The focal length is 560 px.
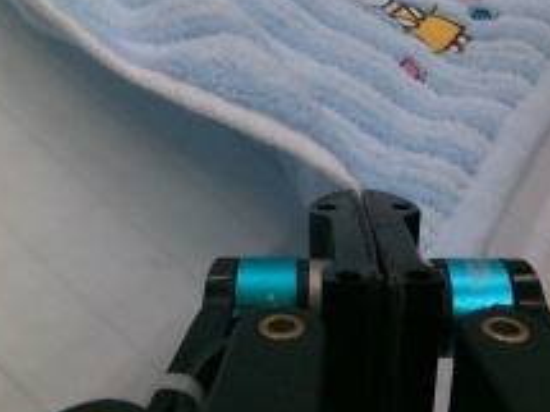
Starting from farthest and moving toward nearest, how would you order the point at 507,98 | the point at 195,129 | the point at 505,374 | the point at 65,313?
the point at 507,98, the point at 195,129, the point at 65,313, the point at 505,374

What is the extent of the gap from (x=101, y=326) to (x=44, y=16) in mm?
79

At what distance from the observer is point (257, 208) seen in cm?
13.2

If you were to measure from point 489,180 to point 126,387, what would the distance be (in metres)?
0.111

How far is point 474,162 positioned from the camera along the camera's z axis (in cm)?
16.2

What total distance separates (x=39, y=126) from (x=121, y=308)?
0.055 metres

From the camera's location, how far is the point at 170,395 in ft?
0.220

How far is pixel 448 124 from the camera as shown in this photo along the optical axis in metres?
0.171

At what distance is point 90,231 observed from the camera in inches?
5.04

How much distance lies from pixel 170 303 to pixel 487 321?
0.233 feet

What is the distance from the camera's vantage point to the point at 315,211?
9.8 cm

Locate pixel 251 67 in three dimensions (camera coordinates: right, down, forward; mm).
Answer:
(-6, -34, 139)

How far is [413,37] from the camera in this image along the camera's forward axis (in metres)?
0.198

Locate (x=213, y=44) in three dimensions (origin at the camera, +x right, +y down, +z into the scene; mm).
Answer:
(-16, -42, 145)

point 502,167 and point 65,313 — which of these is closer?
point 65,313

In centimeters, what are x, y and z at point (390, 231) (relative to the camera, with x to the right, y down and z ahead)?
(1.9, 0.4, 9.2)

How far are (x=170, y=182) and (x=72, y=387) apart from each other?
0.177 ft

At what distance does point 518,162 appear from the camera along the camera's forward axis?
16.3 centimetres

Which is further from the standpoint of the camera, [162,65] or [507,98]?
[507,98]

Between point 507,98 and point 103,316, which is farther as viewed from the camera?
point 507,98

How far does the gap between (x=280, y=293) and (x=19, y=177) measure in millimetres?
80

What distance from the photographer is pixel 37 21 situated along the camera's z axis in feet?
0.495

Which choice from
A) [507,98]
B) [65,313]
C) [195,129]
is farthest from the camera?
[507,98]
